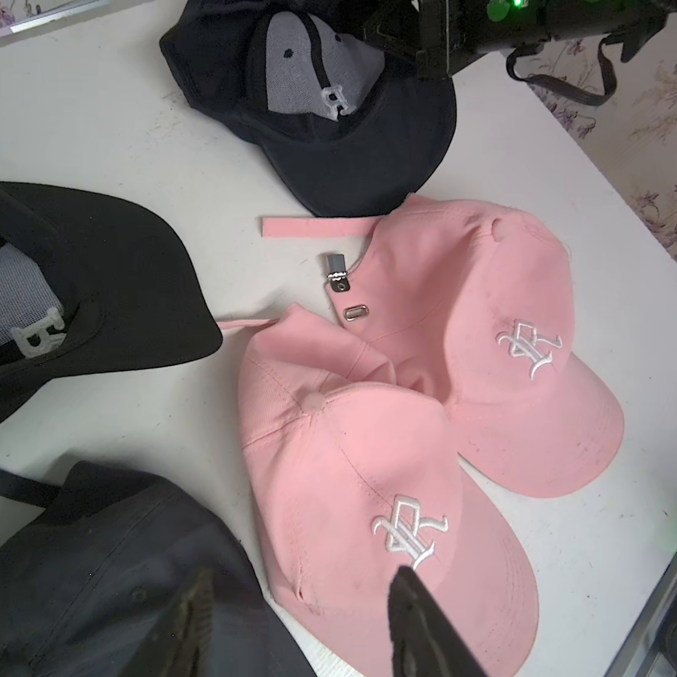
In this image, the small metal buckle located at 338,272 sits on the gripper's right.
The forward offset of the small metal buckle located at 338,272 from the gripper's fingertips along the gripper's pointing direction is 0.29 m.
